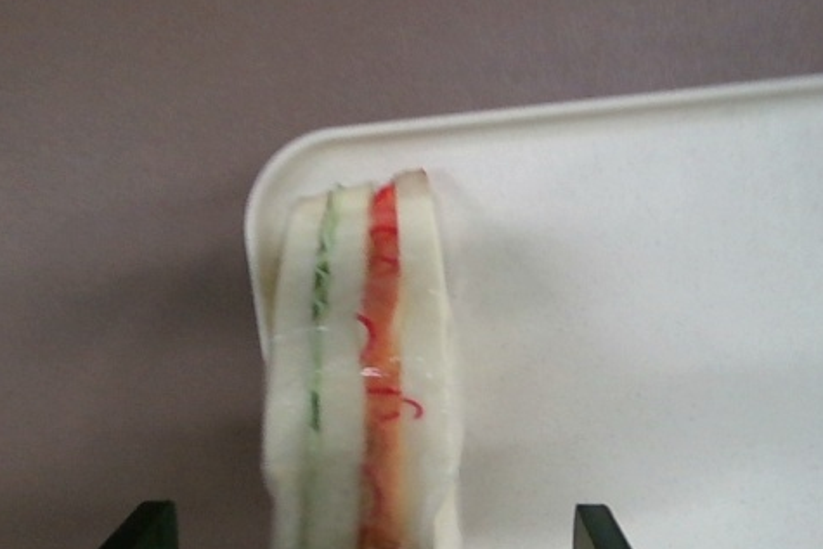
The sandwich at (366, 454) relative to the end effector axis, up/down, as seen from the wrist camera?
Nudge it 12 mm up.
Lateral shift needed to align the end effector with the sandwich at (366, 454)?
It's 4 mm to the left.
